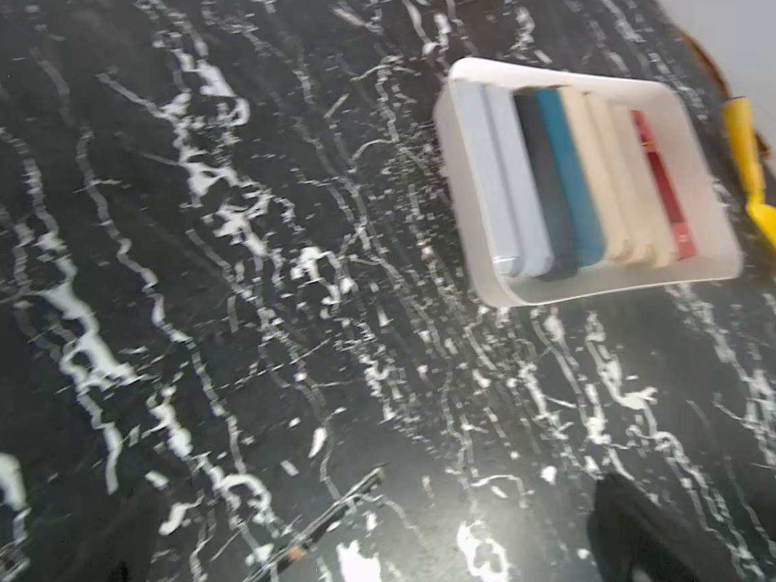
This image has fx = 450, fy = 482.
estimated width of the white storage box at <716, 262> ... 18.2cm
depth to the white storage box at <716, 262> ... 40.0cm
